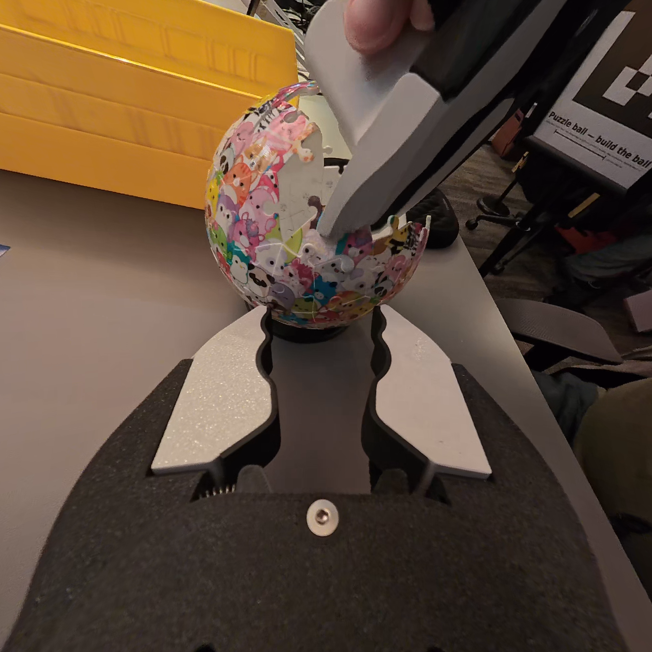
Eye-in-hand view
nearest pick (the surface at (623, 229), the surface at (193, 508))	the surface at (193, 508)
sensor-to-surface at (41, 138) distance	20.1 cm
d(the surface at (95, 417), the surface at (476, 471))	17.9 cm
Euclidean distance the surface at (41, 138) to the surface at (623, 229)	210.5 cm
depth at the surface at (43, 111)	18.6 cm
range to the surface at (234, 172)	11.6 cm
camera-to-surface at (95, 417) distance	14.6 cm
